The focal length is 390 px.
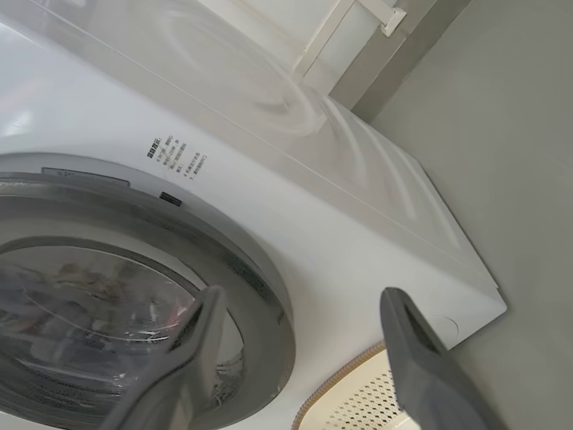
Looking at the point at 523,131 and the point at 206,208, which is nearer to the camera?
the point at 206,208

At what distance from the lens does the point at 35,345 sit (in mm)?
540

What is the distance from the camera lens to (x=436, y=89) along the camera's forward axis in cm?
100.4

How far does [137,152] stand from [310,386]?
43.5 centimetres

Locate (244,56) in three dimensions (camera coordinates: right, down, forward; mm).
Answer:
(-63, -237, 626)

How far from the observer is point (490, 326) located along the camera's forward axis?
55.6cm

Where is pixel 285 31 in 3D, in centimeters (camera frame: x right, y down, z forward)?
(-0.2, -56.1, 128.8)

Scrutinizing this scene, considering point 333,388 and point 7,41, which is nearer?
point 7,41

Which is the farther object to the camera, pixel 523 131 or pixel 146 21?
pixel 523 131

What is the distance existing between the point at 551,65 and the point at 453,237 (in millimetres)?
376

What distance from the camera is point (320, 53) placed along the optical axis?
4.280 ft

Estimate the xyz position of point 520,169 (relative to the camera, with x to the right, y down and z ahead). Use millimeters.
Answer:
(391, -76, 658)

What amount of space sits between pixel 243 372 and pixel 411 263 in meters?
0.256

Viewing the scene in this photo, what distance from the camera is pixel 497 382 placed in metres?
0.504

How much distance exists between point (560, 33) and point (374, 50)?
61.8 centimetres

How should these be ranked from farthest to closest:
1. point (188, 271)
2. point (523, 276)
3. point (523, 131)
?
point (523, 131) → point (523, 276) → point (188, 271)

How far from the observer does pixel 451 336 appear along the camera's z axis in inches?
21.15

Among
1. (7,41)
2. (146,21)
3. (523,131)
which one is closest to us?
(7,41)

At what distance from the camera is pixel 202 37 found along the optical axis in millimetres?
553

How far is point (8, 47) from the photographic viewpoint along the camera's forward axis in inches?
12.30

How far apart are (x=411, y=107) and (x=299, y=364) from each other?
77.9 centimetres

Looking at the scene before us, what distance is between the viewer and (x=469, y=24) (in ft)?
3.345

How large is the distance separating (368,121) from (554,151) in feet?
2.178
